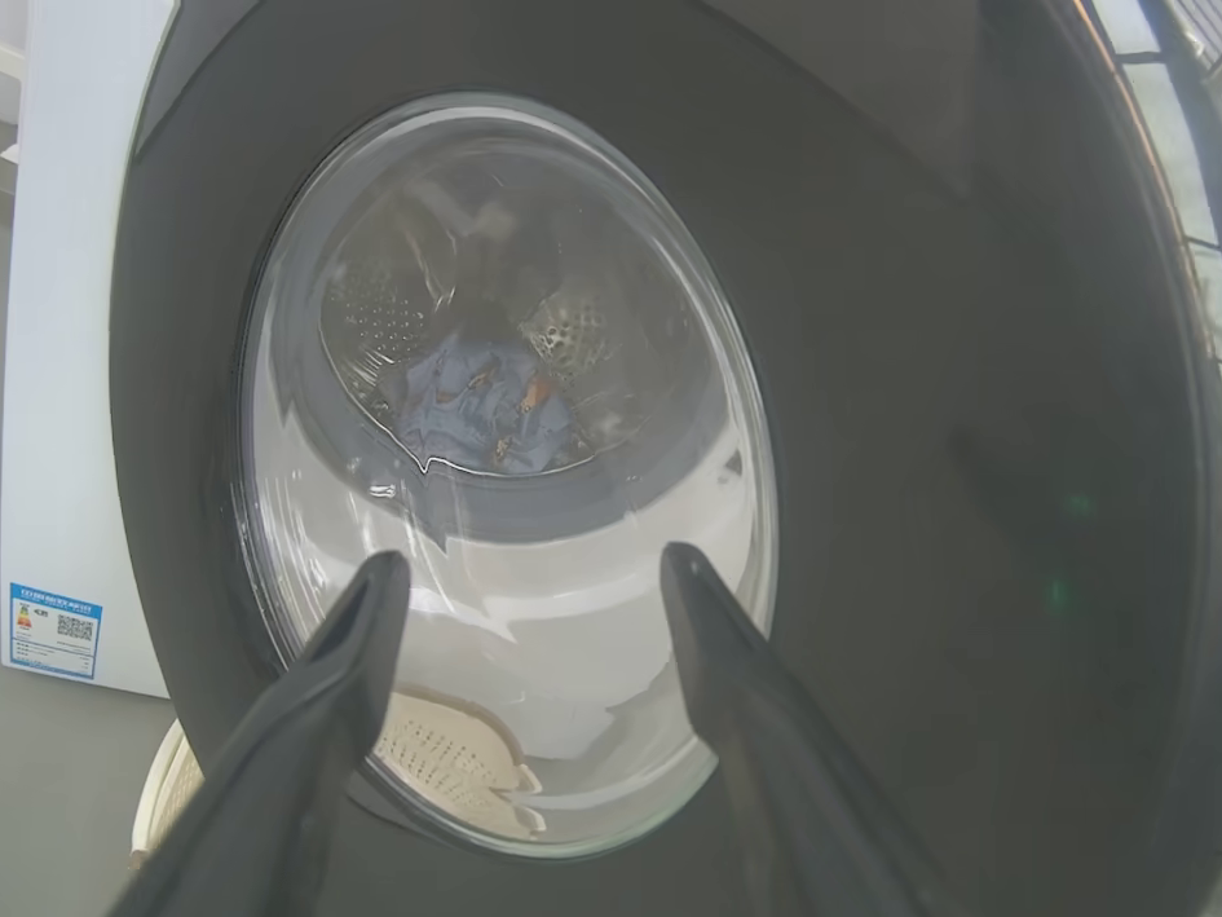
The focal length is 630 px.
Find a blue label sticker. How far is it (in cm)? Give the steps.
Position in the image: (51, 618)
Opposite edges: (10, 622), (98, 642)
Size in the image = sqrt((98 - 10)^2 + (642 - 622)^2) = 90 px
True size ≈ 6.5 cm
Depth = focal length * true size / size in the image = 630 * 6.5 / 90 = 45.5 cm
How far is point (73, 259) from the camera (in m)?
0.33
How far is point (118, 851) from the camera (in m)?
0.45
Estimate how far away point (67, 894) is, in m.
0.41
